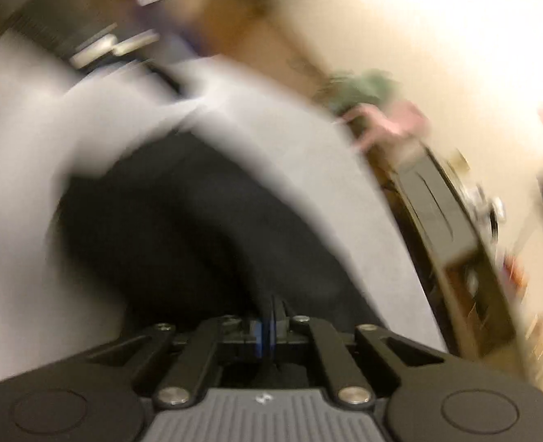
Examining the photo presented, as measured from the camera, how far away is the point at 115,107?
302mm

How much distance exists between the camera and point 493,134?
152.1 centimetres

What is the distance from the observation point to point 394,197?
6.128 ft

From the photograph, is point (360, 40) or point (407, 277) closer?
point (407, 277)

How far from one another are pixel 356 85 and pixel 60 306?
2.489m

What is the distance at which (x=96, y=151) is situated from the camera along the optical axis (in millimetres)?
257

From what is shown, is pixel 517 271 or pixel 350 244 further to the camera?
pixel 517 271

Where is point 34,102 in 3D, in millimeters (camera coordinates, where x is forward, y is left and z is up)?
(235, 250, 132)

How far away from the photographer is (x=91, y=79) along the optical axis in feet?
0.979

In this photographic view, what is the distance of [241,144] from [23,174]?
276 millimetres

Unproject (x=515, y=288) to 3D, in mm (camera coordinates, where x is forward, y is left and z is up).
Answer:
(1198, -1285, -326)

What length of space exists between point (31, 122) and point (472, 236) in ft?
5.313

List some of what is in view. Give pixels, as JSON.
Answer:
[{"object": "soft black cloth garment", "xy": [190, 235]}]

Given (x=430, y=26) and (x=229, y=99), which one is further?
(x=430, y=26)

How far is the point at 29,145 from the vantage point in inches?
8.31

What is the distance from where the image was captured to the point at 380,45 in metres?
2.371

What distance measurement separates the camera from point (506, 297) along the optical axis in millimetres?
1087

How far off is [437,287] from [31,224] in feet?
5.838
